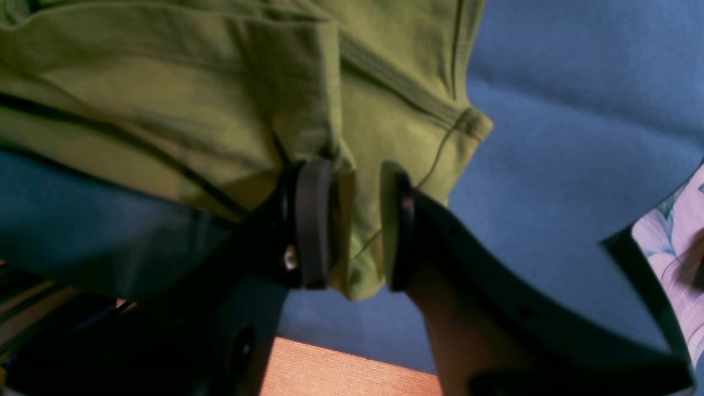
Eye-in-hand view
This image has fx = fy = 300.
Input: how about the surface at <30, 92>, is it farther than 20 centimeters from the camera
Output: No.
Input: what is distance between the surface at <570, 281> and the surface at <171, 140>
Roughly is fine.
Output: 22 centimeters.
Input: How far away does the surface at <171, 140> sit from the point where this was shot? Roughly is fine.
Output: 13 centimeters.
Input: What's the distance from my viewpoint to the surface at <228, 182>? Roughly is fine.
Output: 13 centimeters.
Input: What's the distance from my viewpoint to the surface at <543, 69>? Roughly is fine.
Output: 15 centimeters.
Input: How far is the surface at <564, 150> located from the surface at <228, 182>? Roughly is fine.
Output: 17 centimeters.
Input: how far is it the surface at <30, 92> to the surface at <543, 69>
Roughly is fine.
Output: 24 centimeters.
